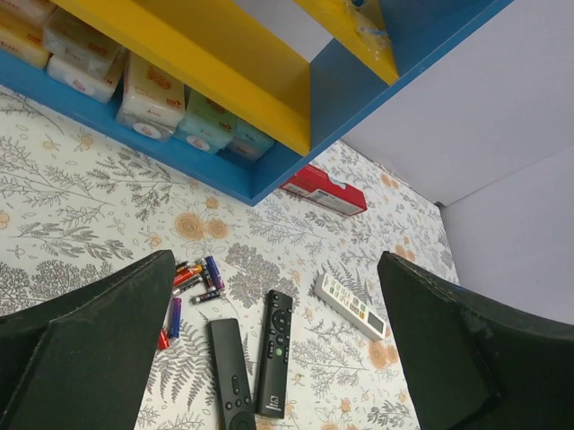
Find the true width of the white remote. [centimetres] To grasp the white remote, the gripper must open about 3.7 centimeters.
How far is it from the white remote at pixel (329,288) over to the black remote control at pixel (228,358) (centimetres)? Measured point to point, the white remote at pixel (329,288) and the black remote control at pixel (228,358) are 20.3 centimeters apart.
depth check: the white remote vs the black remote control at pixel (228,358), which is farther Of the white remote and the black remote control at pixel (228,358), the one with the larger depth is the white remote.
